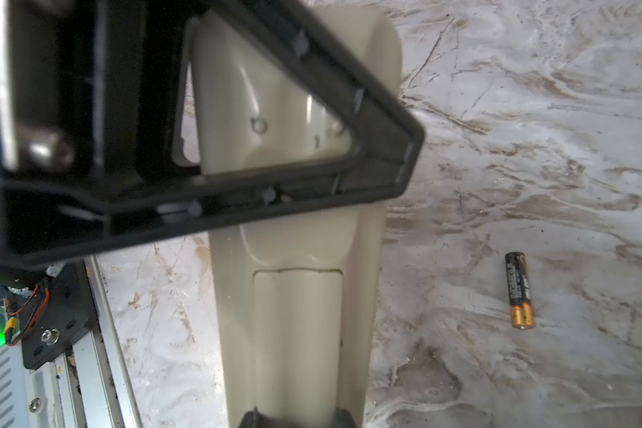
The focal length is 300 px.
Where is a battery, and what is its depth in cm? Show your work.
Pixel: (517, 273)
Opposite edges: (515, 251), (523, 328)
Size in pixels = √((523 - 515)² + (328 - 251)²) = 77 px
Actual size ≈ 4.3 cm
Depth = focal length × actual size / size in pixels = 300 × 4.3 / 77 = 16.8 cm
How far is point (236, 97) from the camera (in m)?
0.065
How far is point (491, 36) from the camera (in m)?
0.271
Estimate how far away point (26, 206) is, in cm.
5.0
